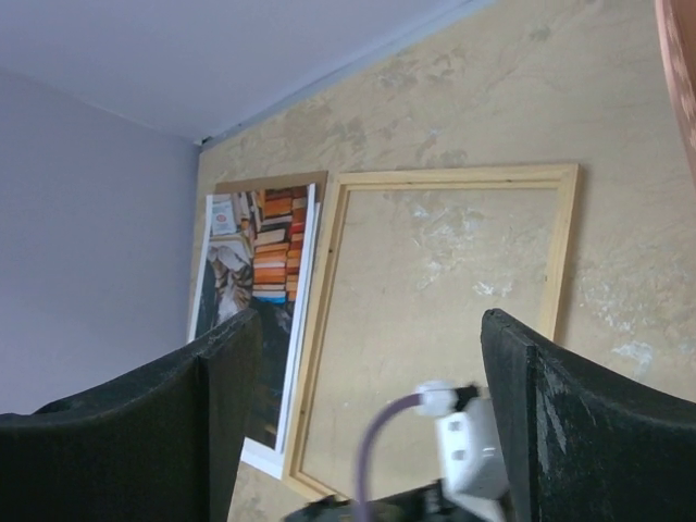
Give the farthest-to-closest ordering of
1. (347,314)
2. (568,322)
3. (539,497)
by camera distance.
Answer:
1. (347,314)
2. (568,322)
3. (539,497)

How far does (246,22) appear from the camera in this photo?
66.2 centimetres

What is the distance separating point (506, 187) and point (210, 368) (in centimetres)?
46.4

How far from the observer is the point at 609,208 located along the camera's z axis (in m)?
0.432

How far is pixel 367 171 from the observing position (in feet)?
2.152

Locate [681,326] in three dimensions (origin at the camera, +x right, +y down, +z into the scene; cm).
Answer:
(28.1, 5.5, 37.8)

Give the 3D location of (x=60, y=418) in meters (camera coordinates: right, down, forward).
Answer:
(-0.040, 0.022, 0.067)

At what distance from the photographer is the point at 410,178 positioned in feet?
1.936

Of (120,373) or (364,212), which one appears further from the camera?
(120,373)

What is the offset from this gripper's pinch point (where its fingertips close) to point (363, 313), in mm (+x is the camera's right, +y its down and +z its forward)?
(14, 51, 470)

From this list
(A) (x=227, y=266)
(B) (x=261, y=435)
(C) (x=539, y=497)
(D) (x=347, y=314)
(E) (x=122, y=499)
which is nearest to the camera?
(E) (x=122, y=499)

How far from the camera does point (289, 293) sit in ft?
2.361

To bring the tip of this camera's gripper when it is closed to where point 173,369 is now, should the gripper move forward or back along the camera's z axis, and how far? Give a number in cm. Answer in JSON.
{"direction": "back", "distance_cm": 5.4}

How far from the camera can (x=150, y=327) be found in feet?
2.967

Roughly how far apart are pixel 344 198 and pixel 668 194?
15.79 inches

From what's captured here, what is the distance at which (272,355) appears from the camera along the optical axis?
72.4 centimetres

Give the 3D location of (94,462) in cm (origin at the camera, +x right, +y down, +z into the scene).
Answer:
(-3.3, 2.6, 6.2)

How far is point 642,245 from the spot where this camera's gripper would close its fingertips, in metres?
0.368

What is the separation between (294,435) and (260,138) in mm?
501

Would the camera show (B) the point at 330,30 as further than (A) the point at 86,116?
No

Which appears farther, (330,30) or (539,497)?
(330,30)

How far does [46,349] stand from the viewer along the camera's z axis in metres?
0.778

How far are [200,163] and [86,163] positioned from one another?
20.2 centimetres

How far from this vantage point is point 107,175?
887 millimetres

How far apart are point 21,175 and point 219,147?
32.5 cm

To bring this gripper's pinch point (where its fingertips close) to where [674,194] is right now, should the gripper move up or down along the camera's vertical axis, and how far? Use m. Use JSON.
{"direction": "up", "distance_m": 0.077}

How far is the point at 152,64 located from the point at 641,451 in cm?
85.5
